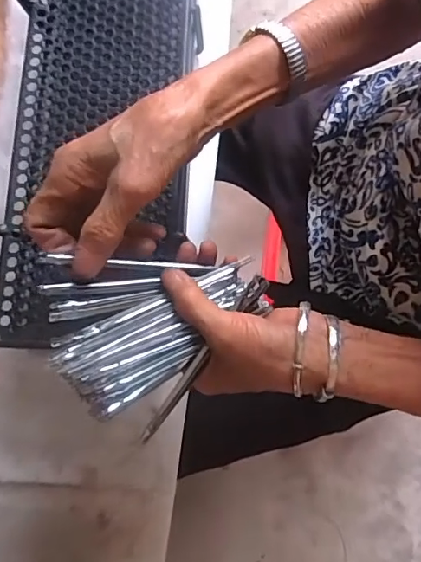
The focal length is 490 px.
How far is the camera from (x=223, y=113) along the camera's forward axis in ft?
1.059

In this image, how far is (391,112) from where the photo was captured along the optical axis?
43.0 centimetres

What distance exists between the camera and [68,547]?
19.50 inches

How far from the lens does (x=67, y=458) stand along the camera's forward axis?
1.653 ft

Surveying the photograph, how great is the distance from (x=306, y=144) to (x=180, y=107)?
0.927ft

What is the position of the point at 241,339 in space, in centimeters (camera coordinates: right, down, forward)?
(2.2, 3.2, 31.7)

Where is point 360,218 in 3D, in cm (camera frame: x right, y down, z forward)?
(14.6, -6.5, 45.4)

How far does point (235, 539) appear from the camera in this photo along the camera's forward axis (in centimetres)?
106.6

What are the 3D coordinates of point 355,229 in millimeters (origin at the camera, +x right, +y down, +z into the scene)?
(146, -57, 471)

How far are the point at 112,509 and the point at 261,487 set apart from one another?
2.096 ft

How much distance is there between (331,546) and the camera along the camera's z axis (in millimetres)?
1078

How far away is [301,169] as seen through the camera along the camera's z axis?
21.73 inches

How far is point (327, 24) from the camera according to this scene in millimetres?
340

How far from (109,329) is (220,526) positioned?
2.787ft

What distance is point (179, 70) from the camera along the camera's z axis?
0.444 m
